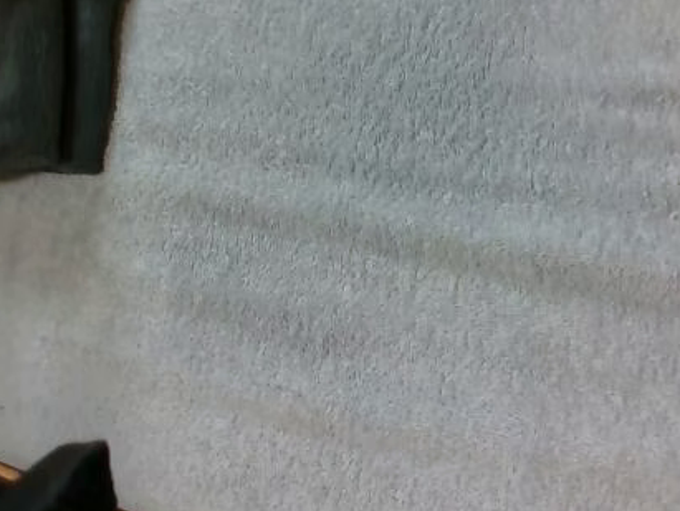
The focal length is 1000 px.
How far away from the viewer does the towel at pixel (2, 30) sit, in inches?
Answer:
22.2 in
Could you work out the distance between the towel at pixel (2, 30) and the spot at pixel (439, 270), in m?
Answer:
0.301 m
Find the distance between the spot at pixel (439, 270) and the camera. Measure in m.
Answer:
0.416 m
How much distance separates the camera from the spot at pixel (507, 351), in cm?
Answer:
39.2 cm
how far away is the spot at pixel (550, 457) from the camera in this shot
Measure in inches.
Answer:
14.8 in
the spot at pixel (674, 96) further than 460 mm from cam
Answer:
no
